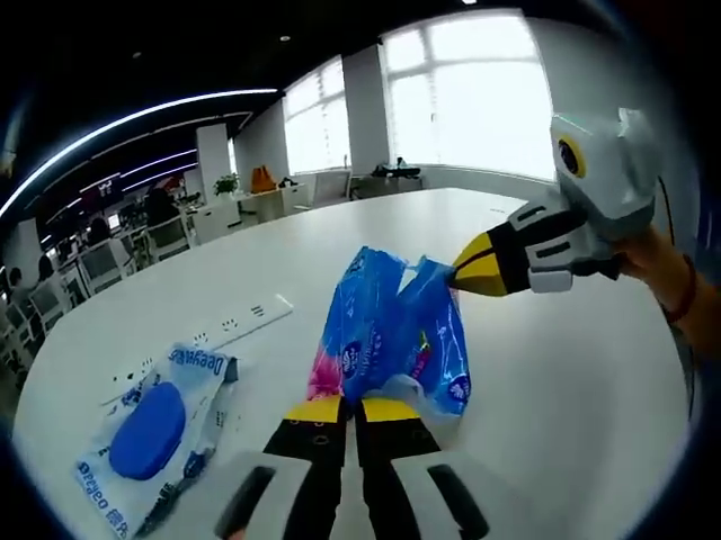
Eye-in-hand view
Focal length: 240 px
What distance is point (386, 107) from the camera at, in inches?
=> The depth is 81.3 in.
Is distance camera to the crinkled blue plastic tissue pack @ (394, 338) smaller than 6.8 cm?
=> no
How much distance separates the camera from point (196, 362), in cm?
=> It's about 17.7 cm away.
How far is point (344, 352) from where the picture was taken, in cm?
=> It's roughly 11.7 cm from the lens.
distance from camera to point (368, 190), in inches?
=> That's 90.2 in.
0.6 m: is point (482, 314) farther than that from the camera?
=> no
